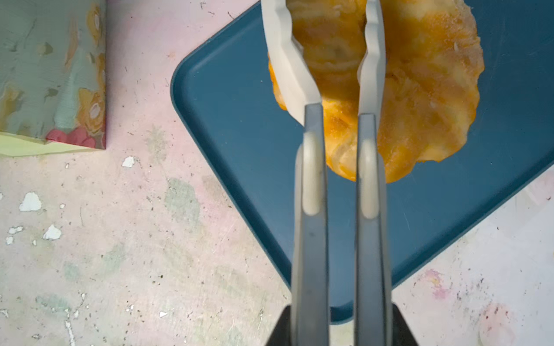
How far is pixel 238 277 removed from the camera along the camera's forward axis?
0.962ft

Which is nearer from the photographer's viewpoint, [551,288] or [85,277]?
[551,288]

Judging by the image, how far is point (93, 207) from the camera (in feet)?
1.067

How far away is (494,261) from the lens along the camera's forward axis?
0.791 ft

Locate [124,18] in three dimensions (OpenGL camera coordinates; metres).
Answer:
(-0.146, 0.145, -0.321)

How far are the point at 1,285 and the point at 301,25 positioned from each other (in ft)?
1.219

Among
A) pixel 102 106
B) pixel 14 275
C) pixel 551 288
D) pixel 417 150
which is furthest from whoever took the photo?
pixel 14 275

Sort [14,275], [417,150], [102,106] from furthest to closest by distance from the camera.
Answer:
[14,275]
[102,106]
[417,150]

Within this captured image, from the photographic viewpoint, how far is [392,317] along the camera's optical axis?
6.5 cm

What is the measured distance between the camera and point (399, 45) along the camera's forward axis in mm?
145

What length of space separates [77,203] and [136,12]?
0.183 meters

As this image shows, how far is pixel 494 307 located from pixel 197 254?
27.7cm

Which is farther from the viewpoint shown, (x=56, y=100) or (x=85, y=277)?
(x=85, y=277)

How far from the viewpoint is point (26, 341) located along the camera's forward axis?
338mm

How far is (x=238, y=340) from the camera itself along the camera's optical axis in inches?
11.54

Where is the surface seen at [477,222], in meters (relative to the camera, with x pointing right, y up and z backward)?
(0.175, -0.041, -0.231)

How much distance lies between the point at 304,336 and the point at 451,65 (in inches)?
5.51

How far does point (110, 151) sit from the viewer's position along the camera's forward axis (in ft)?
1.057

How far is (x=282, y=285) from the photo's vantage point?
284 mm

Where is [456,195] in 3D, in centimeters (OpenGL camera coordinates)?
(16.3, -2.0, -24.3)

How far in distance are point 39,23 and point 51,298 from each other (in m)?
0.231

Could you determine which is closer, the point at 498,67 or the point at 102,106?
the point at 498,67

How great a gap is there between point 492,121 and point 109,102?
366mm
